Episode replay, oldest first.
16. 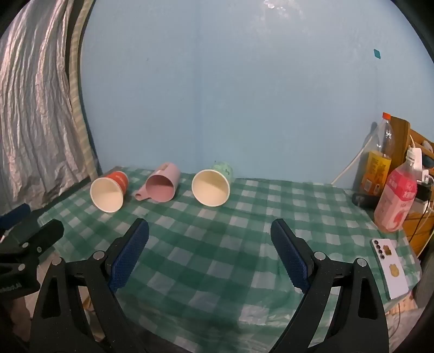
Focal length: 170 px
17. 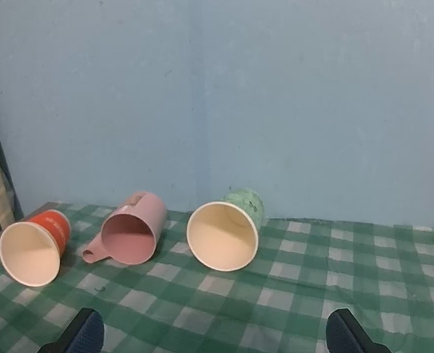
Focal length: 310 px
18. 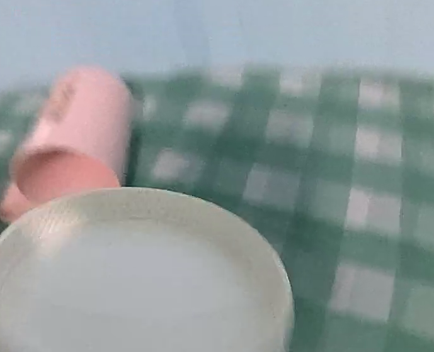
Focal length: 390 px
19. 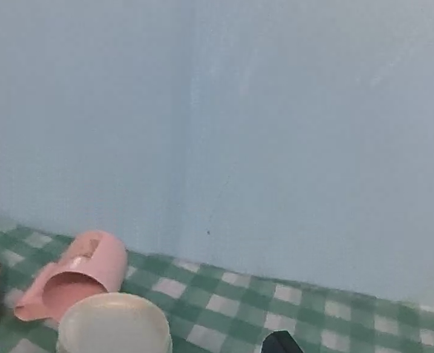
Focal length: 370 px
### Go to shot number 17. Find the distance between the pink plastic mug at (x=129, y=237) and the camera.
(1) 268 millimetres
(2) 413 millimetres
2

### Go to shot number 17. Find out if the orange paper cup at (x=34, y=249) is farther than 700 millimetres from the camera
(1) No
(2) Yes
1

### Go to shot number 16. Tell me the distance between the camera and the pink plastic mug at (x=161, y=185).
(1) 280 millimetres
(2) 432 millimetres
2

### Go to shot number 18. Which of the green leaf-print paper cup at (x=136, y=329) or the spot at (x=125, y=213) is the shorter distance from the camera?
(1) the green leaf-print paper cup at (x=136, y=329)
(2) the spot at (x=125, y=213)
1

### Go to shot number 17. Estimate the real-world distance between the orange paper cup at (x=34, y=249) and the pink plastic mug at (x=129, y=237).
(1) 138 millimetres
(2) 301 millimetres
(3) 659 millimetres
1

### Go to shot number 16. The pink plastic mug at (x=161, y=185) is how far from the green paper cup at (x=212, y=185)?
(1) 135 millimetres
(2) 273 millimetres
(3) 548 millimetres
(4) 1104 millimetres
1

